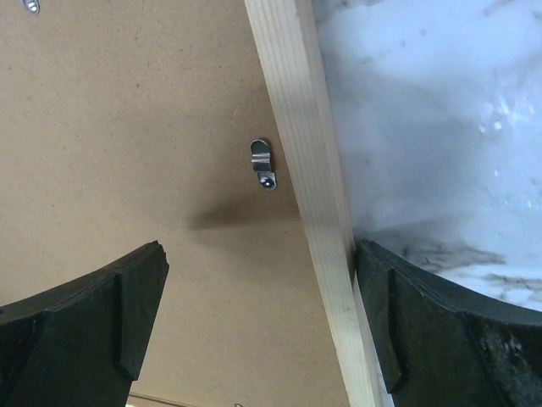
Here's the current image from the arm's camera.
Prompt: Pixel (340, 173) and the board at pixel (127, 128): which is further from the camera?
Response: board at pixel (127, 128)

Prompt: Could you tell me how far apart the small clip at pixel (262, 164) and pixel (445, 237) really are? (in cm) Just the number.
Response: 8.3

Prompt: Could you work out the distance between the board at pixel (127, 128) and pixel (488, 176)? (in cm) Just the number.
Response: 15.5

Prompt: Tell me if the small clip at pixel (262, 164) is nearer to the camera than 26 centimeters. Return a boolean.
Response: True

